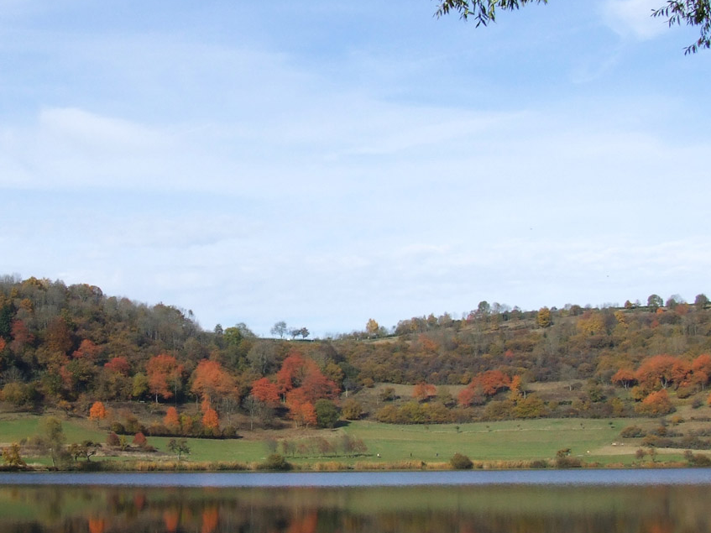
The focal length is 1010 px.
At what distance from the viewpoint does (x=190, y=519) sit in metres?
39.3

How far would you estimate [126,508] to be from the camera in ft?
145

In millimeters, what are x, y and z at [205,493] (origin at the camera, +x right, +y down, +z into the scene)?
(-8552, 12783, 56363)

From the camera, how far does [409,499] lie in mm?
51361

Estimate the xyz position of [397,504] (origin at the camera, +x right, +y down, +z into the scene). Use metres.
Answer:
(1.83, 11.26, 48.59)

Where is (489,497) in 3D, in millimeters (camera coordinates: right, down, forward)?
(6731, 11960, 53762)

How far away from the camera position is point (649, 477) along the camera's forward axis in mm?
73699

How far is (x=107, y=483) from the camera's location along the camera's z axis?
64.8 meters

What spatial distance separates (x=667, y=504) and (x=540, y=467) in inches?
1147

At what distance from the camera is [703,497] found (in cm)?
5277

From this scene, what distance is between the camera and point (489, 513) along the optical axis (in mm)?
43107

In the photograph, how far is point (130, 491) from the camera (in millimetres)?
57116

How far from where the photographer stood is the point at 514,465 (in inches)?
3090
